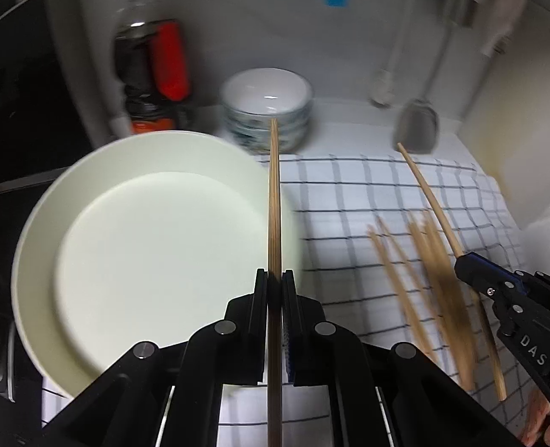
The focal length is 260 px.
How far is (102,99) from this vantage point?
12.63 inches

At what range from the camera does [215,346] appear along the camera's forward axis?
68 millimetres

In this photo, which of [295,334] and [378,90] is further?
[378,90]

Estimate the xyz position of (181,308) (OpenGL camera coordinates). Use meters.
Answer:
(-0.086, -0.080, -0.223)

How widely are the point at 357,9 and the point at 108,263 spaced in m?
0.464

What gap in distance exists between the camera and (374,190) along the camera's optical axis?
34.3 cm

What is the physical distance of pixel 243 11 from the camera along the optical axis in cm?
26.4

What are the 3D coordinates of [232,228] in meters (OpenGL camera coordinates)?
(-0.045, -0.005, -0.275)

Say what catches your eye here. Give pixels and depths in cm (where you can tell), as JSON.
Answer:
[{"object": "dark sauce bottle", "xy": [151, 55], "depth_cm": 22.0}, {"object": "cutting board", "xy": [529, 110]}, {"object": "cloth", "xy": [338, 191], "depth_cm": 33.5}, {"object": "grey spatula", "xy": [416, 127], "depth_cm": 35.4}, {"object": "large cream bowl", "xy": [61, 199], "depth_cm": 22.9}]

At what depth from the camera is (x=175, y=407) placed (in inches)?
1.72

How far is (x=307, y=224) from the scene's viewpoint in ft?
1.025

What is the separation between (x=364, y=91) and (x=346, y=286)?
0.332 meters

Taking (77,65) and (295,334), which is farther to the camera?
(77,65)

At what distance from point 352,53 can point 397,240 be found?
0.292m

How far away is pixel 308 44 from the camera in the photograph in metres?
0.318

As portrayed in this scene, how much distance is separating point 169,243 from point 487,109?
0.622 meters

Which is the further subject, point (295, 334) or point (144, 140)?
point (144, 140)

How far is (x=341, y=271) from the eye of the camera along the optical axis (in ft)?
0.926
